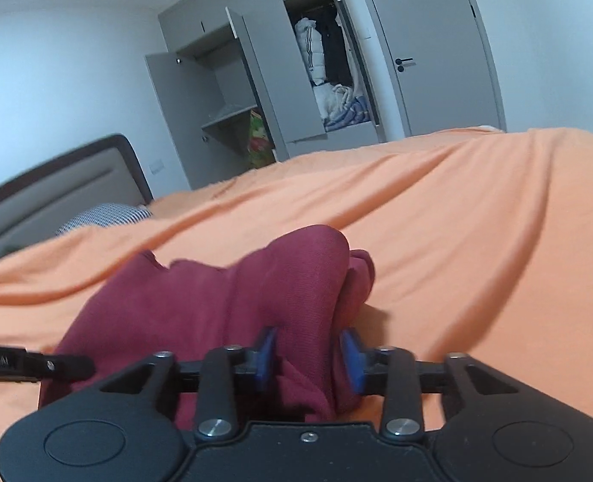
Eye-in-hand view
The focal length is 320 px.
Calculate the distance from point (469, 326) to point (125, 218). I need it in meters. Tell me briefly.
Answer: Point (125, 218) lies at a distance from point (469, 326) of about 1.69 meters.
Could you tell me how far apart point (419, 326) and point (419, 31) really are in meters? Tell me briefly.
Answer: Going straight from point (419, 326) to point (419, 31) covers 2.78 meters.
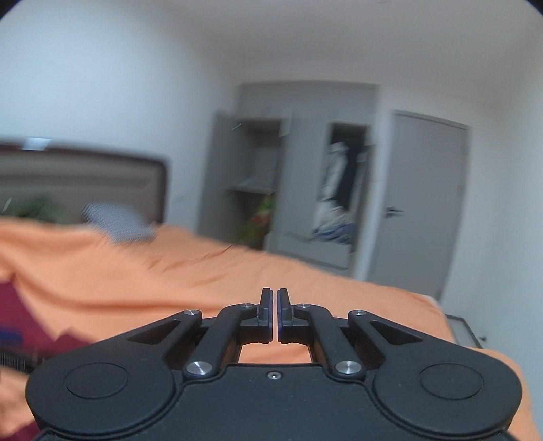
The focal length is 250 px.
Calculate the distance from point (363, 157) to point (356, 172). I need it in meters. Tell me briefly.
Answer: Point (356, 172) lies at a distance from point (363, 157) of about 0.19 meters.
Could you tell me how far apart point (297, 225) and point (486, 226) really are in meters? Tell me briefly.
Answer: Going straight from point (297, 225) to point (486, 226) covers 2.17 meters.
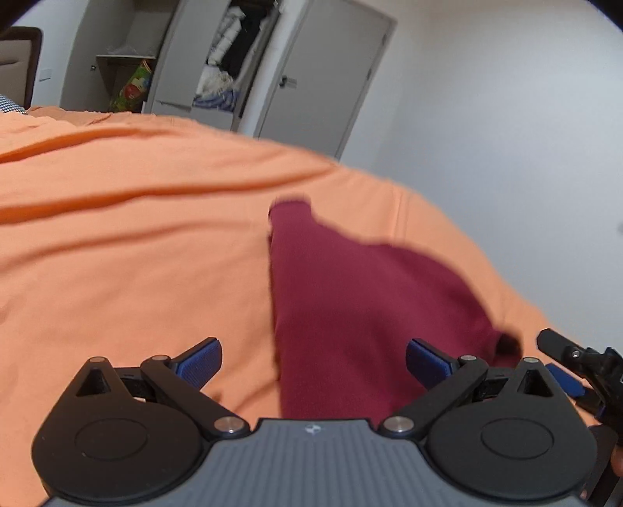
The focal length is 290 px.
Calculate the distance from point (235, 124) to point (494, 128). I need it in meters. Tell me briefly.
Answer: Point (494, 128) lies at a distance from point (235, 124) of about 2.20 meters.
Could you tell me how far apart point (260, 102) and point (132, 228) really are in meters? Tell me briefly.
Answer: Going straight from point (260, 102) to point (132, 228) covers 2.67 meters.
